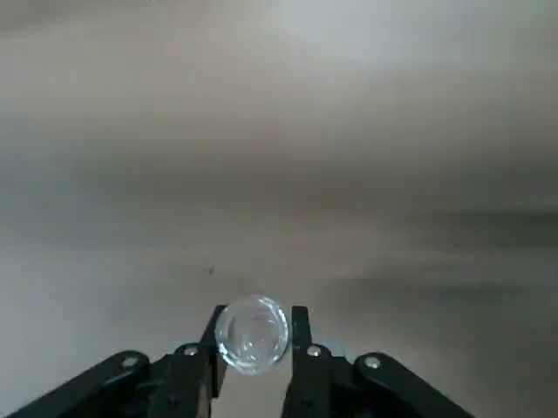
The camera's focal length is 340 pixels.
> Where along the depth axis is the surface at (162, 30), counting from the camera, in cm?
34.9
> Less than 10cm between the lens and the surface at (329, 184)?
No
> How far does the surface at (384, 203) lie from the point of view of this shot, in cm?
28.0
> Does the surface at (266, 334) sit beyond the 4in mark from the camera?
Yes
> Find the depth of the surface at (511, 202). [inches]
11.3
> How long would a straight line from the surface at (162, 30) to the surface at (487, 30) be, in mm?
358
